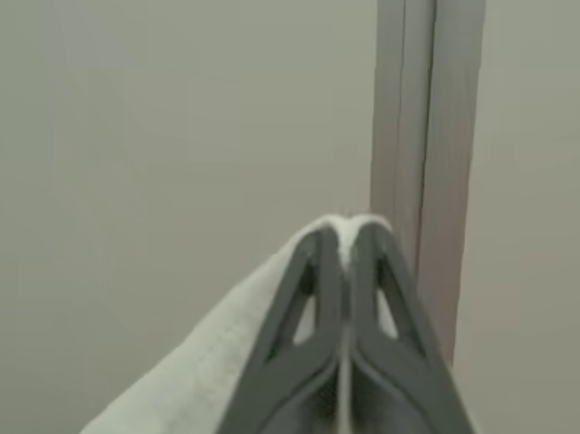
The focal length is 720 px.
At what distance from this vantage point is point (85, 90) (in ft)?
1.74

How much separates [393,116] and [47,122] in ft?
0.88

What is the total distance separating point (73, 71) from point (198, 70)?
4.04 inches

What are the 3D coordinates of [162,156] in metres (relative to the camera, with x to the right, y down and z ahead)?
(-0.093, -0.045, 0.527)

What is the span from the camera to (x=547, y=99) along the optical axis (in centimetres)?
41.7

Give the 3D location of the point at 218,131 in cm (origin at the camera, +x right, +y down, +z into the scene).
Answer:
(-5.0, -6.1, 50.5)

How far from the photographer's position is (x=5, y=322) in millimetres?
630

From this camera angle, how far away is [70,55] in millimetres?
527

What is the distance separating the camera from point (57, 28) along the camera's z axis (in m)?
0.52

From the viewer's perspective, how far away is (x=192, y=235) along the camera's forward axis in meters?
0.54

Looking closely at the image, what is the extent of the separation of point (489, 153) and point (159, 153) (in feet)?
0.77

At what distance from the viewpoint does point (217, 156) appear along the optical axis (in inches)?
20.16

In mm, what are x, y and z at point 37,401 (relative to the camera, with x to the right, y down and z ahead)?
(-215, 155, 645)

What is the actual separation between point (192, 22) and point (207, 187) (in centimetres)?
11.9

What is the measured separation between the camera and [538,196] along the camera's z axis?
438 mm

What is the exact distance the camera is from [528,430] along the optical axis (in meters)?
0.49
